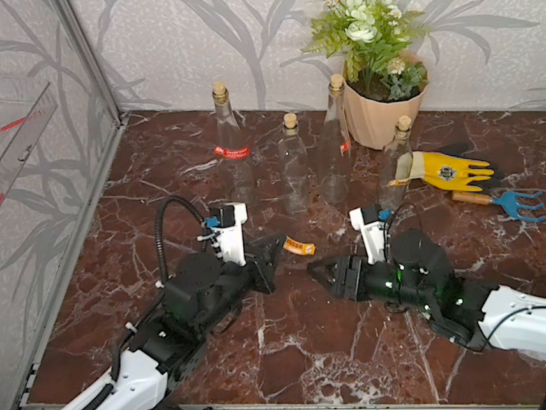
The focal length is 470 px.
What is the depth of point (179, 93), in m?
1.236
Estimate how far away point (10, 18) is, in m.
0.869
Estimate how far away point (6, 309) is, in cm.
85.4
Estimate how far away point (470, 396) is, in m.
0.802
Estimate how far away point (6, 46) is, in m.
0.858
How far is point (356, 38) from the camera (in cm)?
95.1
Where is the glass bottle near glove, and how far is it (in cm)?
(397, 158), 107.5 cm
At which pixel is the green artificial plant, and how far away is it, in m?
(371, 36), 0.958 m
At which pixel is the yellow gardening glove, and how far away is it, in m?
(437, 169), 1.094 m
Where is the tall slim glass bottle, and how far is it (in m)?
(336, 157), 1.011 m
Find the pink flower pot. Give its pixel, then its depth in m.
(371, 123), 1.065 m
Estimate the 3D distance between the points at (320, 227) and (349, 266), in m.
0.320
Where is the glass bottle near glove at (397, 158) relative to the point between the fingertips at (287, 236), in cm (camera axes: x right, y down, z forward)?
23.2, -12.7, 29.3
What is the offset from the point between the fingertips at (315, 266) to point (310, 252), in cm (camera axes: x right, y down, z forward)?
-1.0, -1.6, 2.7
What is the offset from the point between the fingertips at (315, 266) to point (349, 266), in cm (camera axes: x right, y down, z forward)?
5.1, -1.8, -7.3
